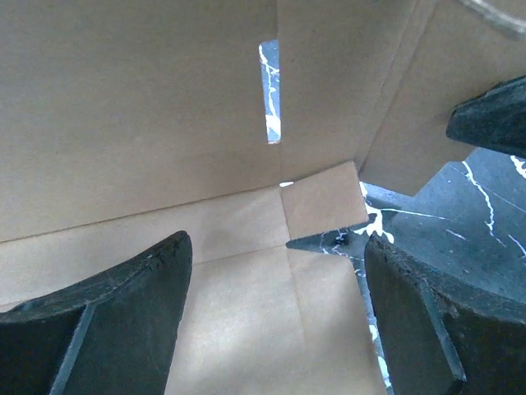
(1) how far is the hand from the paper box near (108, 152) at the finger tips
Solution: 7.2 cm
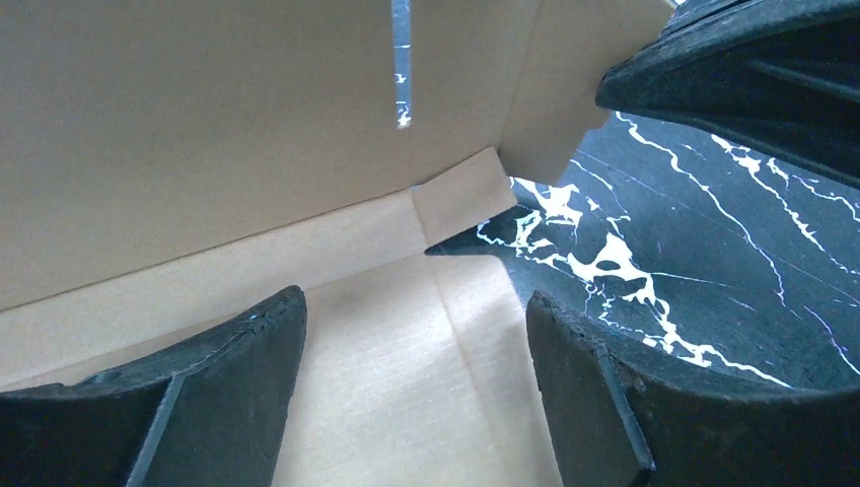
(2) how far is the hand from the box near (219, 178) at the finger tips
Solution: 7.4 cm
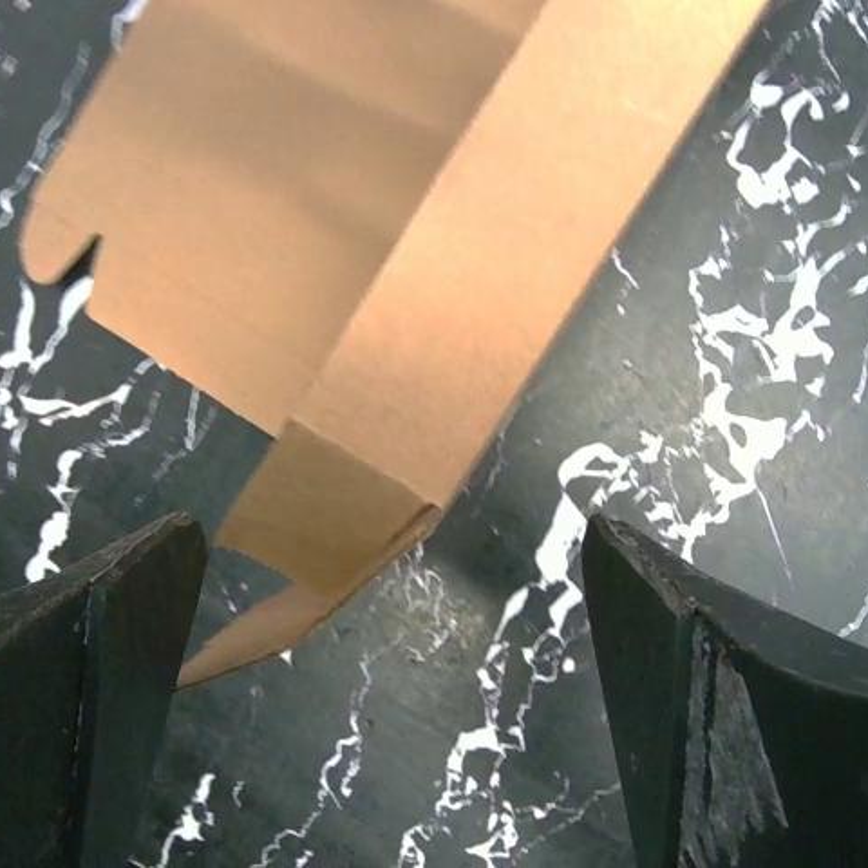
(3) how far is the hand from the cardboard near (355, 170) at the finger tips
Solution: 16.7 cm
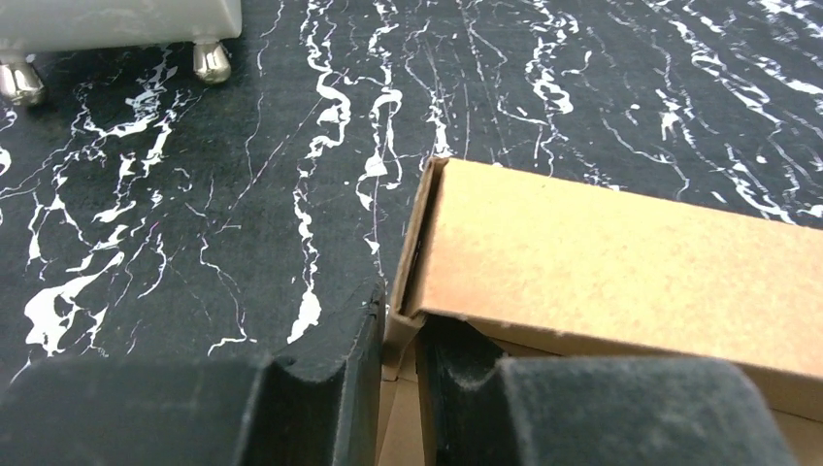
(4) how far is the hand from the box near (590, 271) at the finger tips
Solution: 8.3 cm
